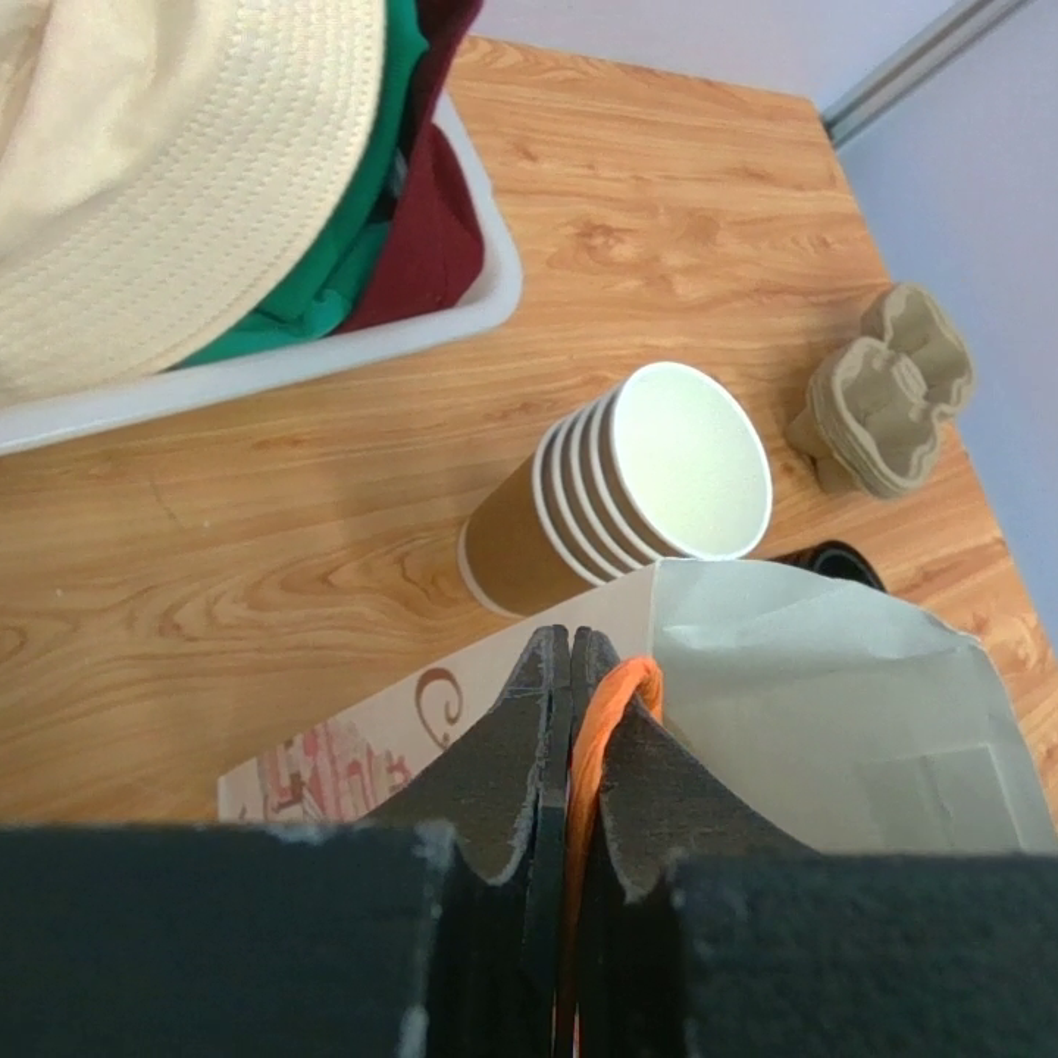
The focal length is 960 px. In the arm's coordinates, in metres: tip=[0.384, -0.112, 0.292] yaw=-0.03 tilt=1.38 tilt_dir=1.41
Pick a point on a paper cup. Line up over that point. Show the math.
Paper cup: pixel (682, 445)
Going straight down, the gripper lands at: (143, 861)
Gap right in the image: about 0.151 m
Gap up in the image: about 0.166 m
Image right, in the arm's axes = (cos(yaw), sin(yaw)) = (cos(-0.03), sin(-0.03)) = (1.000, -0.030)
Image up, in the arm's axes = (-sin(yaw), cos(yaw)) = (0.030, 1.000)
Move = gap right * image right + gap up * image up = 0.151 * (1.000, -0.030) + 0.166 * (0.030, 1.000) = (0.156, 0.161) m
New position = tip + move = (0.384, -0.112) + (0.156, 0.161) = (0.540, 0.049) m
Length of the move = sqrt(0.156^2 + 0.161^2) = 0.224 m
Lined up before moving (within 0.02 m)? 0.224 >= 0.02, so no
